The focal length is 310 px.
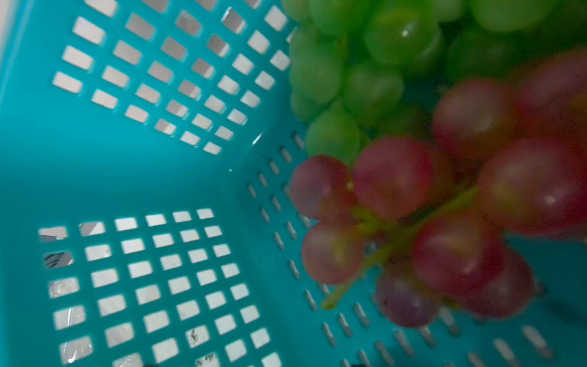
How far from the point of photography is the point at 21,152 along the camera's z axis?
11.0cm

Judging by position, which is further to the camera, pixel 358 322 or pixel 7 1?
pixel 7 1

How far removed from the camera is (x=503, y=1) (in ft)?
0.270

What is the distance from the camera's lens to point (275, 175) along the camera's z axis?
5.97 inches

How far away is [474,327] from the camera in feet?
0.358

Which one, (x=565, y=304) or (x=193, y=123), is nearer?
(x=565, y=304)

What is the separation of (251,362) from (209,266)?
0.139 feet

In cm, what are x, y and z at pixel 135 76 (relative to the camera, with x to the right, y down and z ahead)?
(-6.2, -3.9, 11.7)

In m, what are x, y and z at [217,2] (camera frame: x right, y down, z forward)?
(-0.028, -0.061, 0.114)

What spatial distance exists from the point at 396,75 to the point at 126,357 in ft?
0.400

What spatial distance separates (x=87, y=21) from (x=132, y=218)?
72 mm

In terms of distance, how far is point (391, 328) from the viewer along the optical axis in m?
0.122

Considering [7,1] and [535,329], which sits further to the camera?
[7,1]

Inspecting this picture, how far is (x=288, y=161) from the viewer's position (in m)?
0.149

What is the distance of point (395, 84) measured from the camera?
0.099m

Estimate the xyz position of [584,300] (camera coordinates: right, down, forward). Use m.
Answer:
(0.081, 0.031, 0.097)

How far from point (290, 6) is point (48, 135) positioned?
10.4 centimetres

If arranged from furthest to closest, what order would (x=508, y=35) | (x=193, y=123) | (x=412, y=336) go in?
(x=193, y=123) > (x=412, y=336) > (x=508, y=35)

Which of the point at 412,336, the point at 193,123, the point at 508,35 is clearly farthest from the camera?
the point at 193,123

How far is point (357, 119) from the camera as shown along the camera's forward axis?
0.107m

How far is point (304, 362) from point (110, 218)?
0.103 meters

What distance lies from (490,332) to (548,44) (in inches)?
3.14

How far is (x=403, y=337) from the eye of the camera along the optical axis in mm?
120
